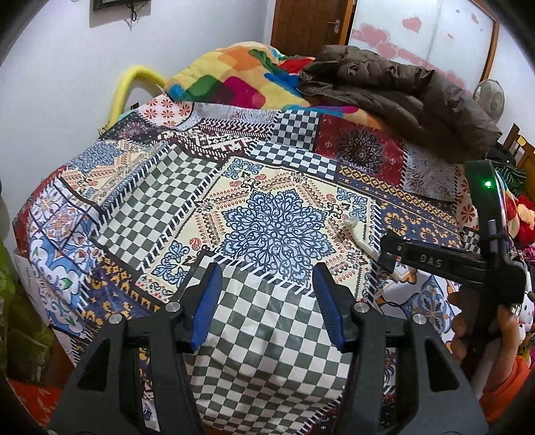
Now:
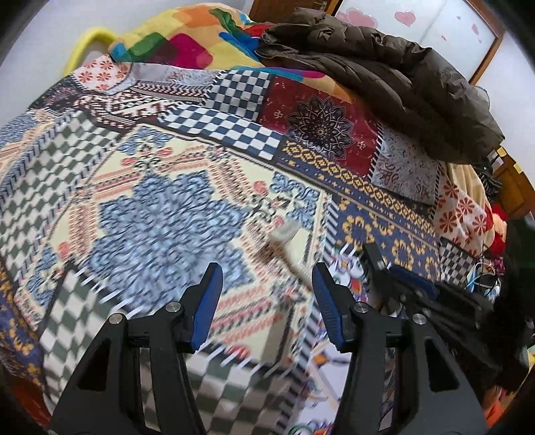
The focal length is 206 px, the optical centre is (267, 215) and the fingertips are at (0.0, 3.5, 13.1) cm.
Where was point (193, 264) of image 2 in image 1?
[299, 244]
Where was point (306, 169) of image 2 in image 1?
[356, 184]
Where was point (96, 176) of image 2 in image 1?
[211, 194]
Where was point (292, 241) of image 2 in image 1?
[355, 228]
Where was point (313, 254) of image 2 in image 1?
[368, 236]
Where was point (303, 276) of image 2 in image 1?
[364, 249]
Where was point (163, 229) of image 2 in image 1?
[276, 224]
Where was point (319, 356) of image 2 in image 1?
[379, 299]
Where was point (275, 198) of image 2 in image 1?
[341, 204]
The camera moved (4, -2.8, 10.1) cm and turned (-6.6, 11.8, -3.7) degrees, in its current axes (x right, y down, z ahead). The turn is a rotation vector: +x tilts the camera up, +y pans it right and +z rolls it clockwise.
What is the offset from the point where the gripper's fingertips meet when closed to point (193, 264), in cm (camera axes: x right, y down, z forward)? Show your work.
Match in image 1: (299, 244)
Lens distortion: too large to triangulate
Depth ≈ 13.6 cm
Right of the camera ≈ -5.3 cm
Down from the camera ≈ 3.4 cm
From the fingertips = (right, down, depth) - fingertips = (-5.3, 3.4, 13.6) - (0.0, 3.5, 13.1) = (-5.3, -0.1, 0.5) cm
Between the fingers? no
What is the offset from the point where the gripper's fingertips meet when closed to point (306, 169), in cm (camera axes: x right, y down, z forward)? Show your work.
Match in image 1: (356, 184)
Lens distortion: small
Without the rotation = (356, 184) rotated by (6.6, -11.8, 3.7) degrees = (313, 166)
Shift in x = 313 - 306 = 7 px, too small to triangulate
Depth ≈ 22.0 cm
Right of the camera ≈ 4.2 cm
Down from the camera ≈ -5.1 cm
From the fingertips = (right, down, depth) - fingertips = (4.2, -5.1, 22.0) - (0.0, 3.5, 13.1) = (4.2, -8.6, 8.9) cm
Between the fingers? no
